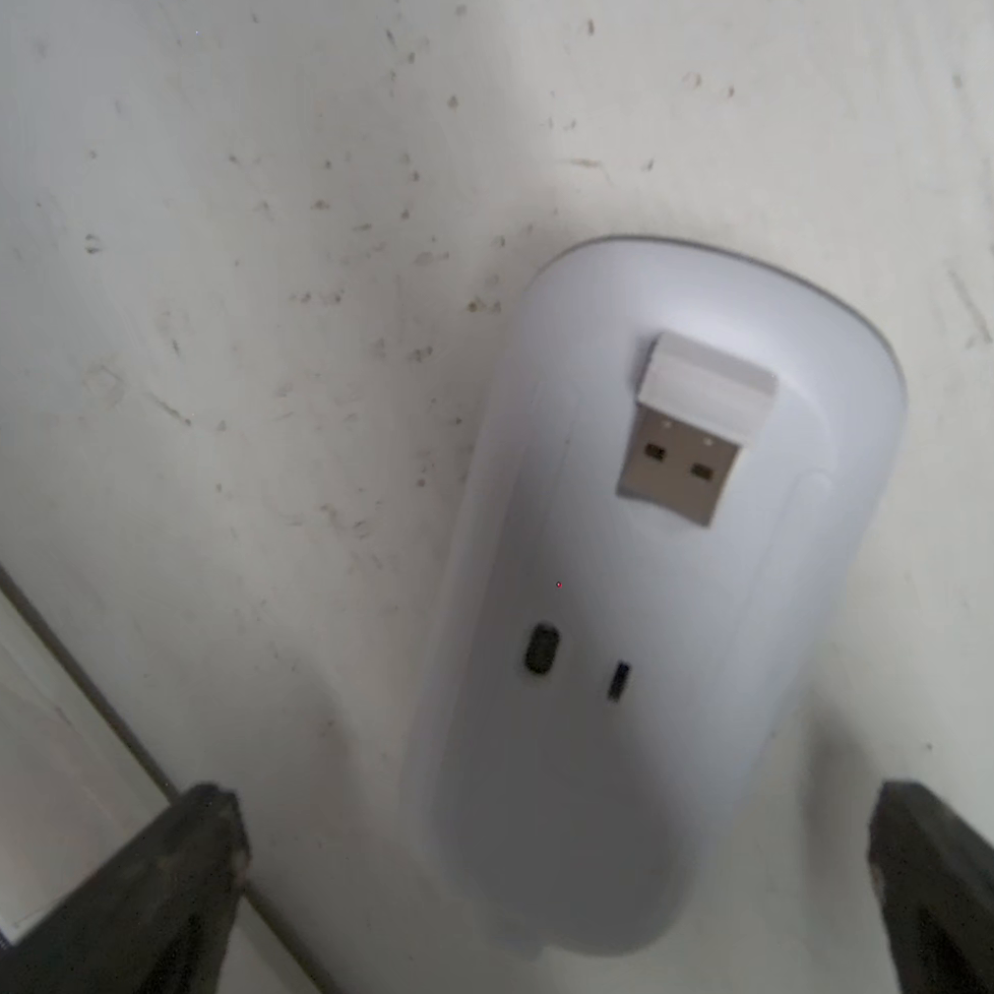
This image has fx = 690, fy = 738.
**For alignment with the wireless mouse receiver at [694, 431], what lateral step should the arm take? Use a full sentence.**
Centering the tool tip on the wireless mouse receiver at [694, 431] calls for a sideways translation of 1.7 cm right.

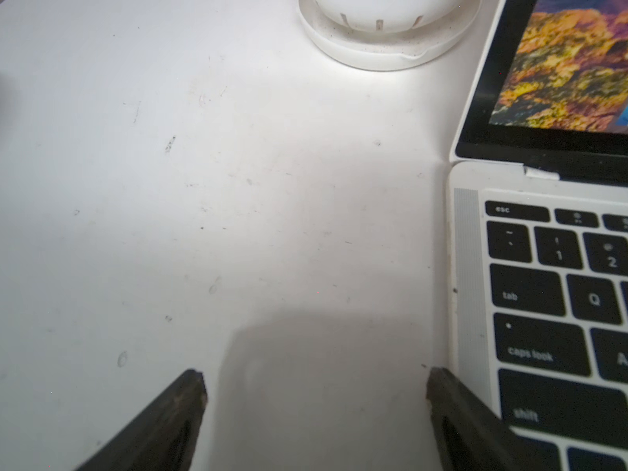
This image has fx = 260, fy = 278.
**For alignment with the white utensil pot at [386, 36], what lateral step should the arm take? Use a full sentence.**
Centering the tool tip on the white utensil pot at [386, 36] calls for a sideways translation of 4.0 cm right.

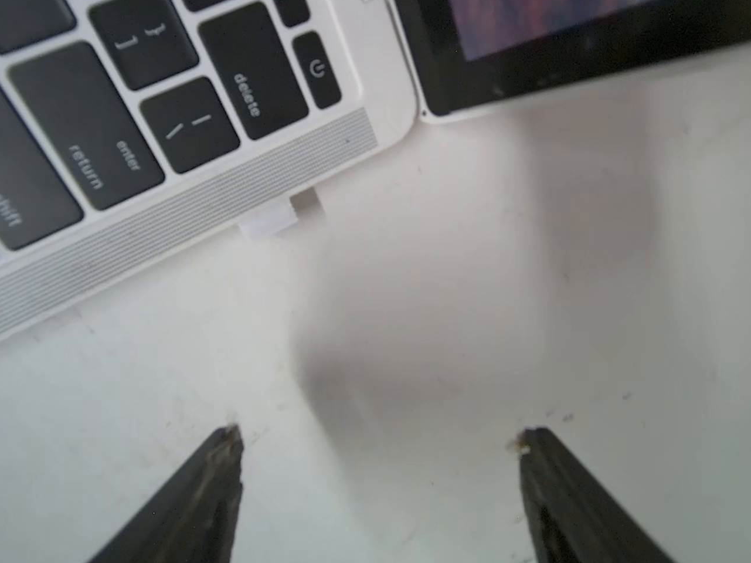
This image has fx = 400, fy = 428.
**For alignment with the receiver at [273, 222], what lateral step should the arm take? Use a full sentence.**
Centering the tool tip on the receiver at [273, 222] calls for a sideways translation of 3.1 cm left.

